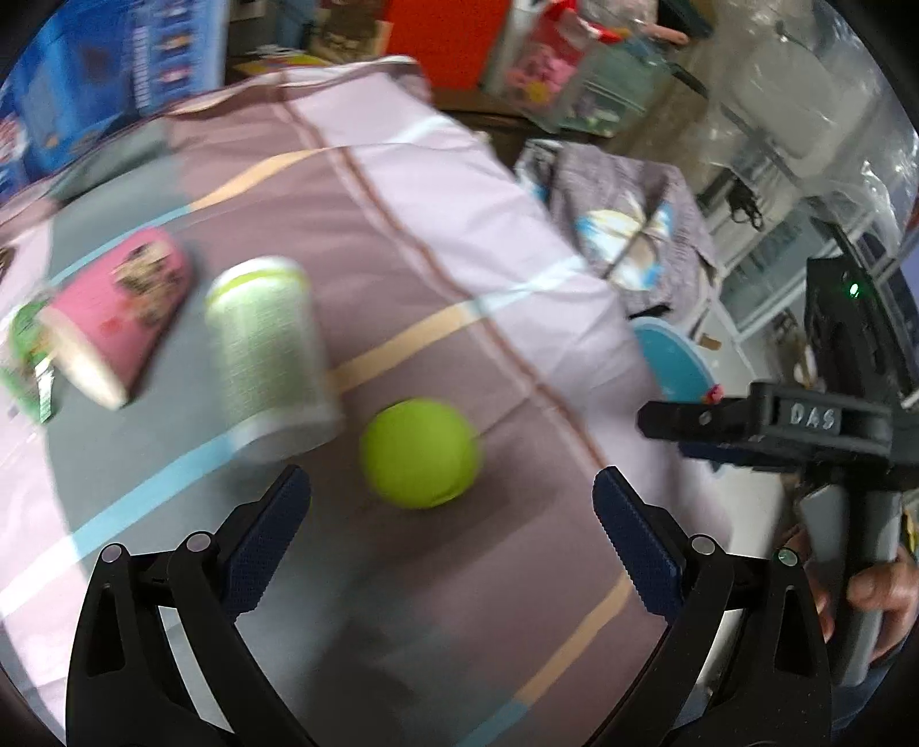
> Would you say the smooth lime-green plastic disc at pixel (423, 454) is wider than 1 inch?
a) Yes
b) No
a
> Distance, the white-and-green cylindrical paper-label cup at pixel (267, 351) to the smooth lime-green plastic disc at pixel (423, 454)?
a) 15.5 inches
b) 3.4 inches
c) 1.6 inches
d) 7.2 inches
b
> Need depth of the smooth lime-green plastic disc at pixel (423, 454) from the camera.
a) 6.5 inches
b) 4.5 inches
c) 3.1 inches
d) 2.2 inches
a
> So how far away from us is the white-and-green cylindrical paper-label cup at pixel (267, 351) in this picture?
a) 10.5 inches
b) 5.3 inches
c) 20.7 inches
b
